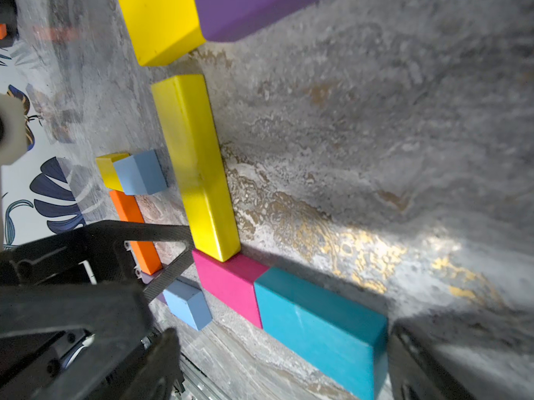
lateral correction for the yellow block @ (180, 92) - Left by 48 mm
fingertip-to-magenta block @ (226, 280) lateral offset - Left by 34 mm
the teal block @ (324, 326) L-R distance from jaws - Right by 14 mm
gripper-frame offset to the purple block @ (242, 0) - Left by 13 mm / up by 102 mm / forward by 27 mm
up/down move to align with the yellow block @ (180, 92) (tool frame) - Up by 75 mm
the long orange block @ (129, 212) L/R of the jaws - Left
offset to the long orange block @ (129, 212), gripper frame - Left by 159 mm / down by 43 mm / forward by 162 mm
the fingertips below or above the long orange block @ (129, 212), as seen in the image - Below
